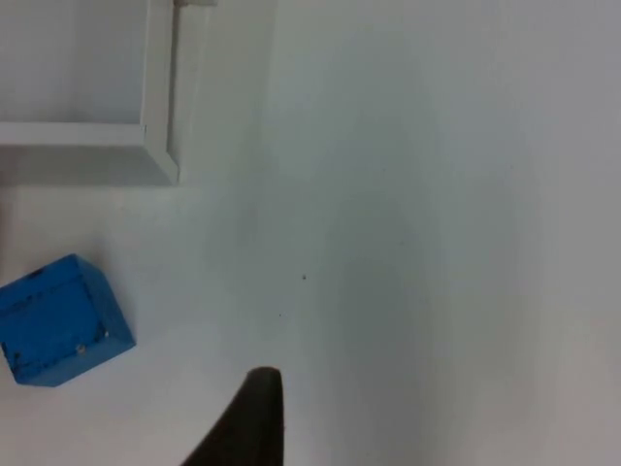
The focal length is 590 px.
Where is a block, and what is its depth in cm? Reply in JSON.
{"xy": [61, 321], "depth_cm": 30.0}
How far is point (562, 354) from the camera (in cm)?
34.6
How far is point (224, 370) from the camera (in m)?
0.342
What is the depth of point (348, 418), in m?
0.336
